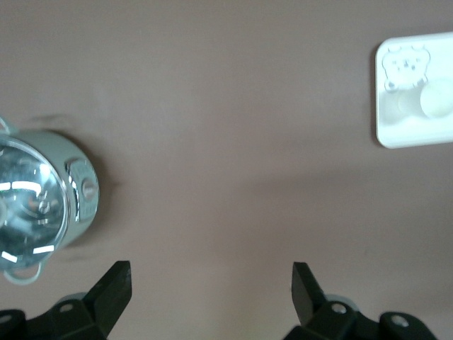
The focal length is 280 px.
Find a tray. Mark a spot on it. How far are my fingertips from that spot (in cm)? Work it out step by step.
Where the fingertips would meet: pixel (211, 276), depth ≈ 16.4 cm
Tray: pixel (414, 135), depth ≈ 59.7 cm
Ahead = object depth - fingertip depth = 59.7 - 16.4 = 43.3 cm
Right of the fingertips ≈ 41.8 cm
Down from the fingertips ≈ -14.4 cm
Straight-line distance = √(ahead² + right² + down²) = √(43.3² + 41.8² + (-14.4)²) = 61.9 cm
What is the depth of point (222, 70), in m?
0.567
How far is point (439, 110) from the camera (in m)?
0.552
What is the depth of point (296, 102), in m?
0.582
